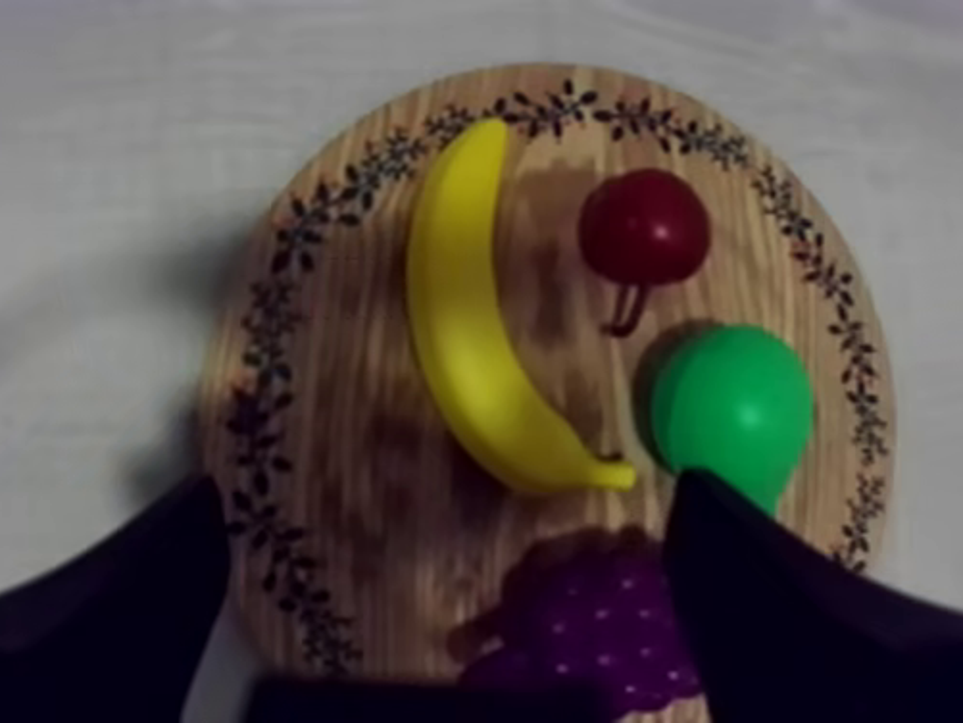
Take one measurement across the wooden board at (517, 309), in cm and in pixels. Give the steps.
Actual size ≈ 18.6 cm
Endpoints: (457, 78), (575, 530)
Size in pixels = √((575 - 457)² + (530 - 78)²) = 467 px
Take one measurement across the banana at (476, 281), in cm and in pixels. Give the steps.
Actual size ≈ 12.6 cm
Endpoints: (433, 163), (554, 492)
Size in pixels = √((554 - 433)² + (492 - 163)²) = 351 px
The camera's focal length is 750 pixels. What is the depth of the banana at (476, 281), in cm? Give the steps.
Distance from the camera = focal length · actual size / size in pixels = 750 · 12.6 / 351 = 26.9 cm
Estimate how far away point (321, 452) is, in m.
0.261
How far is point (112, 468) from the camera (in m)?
0.247
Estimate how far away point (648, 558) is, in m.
0.249
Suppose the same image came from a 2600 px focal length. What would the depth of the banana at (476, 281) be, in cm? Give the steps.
Distance from the camera = focal length · actual size / size in pixels = 2600 · 12.6 / 351 = 93.3 cm
